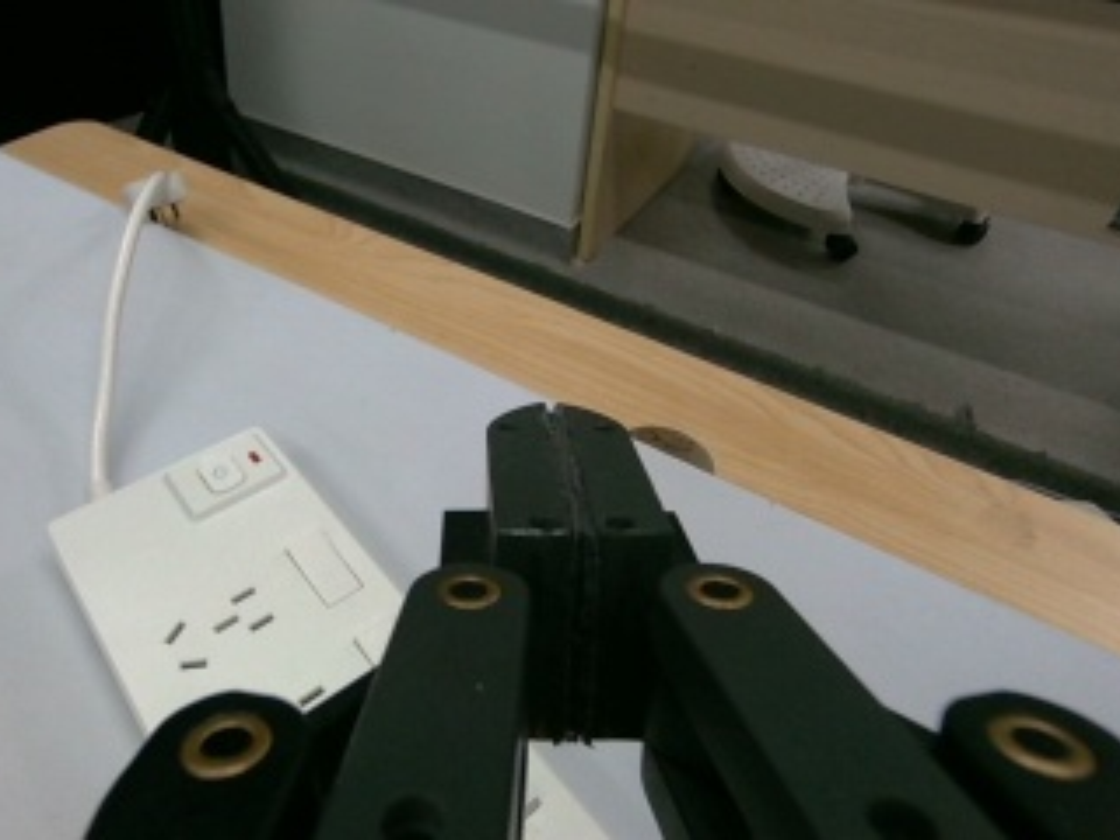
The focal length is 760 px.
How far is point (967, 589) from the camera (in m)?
0.29
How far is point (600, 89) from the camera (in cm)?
131.2
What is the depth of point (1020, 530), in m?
0.34
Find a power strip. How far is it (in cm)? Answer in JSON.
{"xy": [218, 586], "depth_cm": 25.1}
